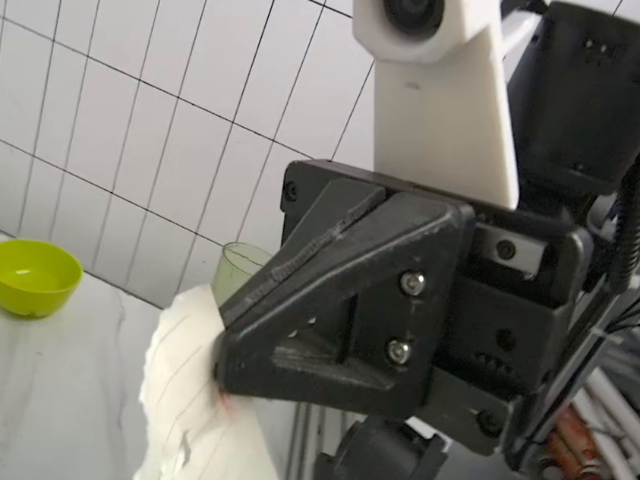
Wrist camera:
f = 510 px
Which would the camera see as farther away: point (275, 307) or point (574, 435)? point (574, 435)
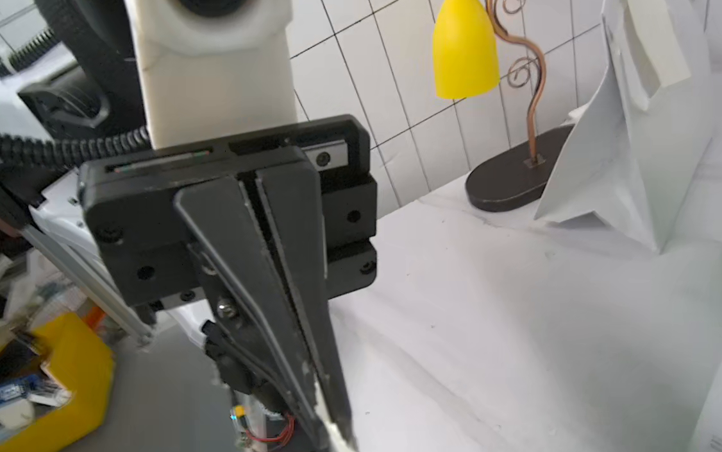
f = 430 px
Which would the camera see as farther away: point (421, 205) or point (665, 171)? point (421, 205)
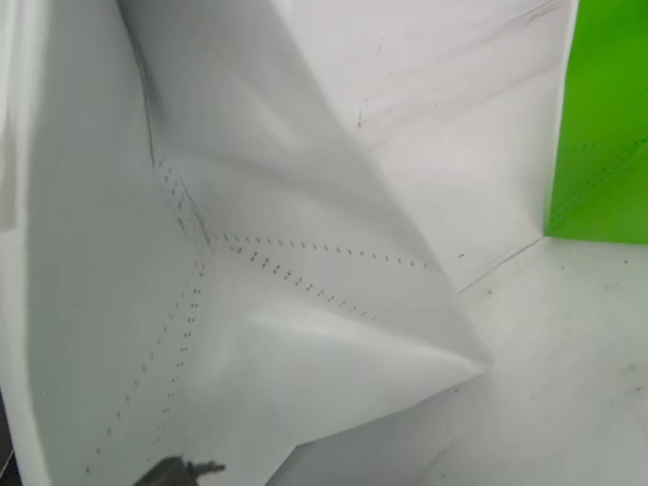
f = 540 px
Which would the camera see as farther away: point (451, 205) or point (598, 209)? point (451, 205)
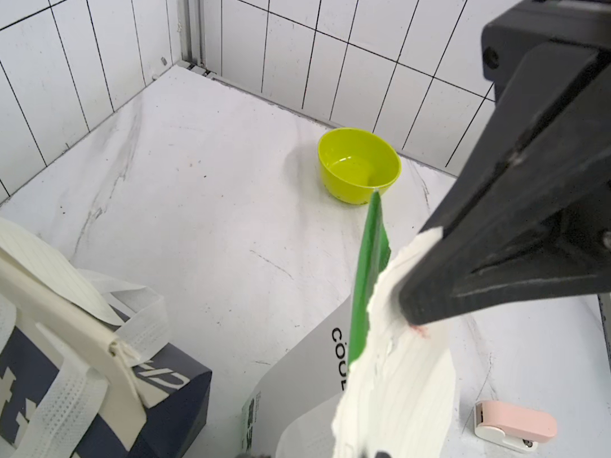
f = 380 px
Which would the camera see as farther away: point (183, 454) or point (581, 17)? point (183, 454)
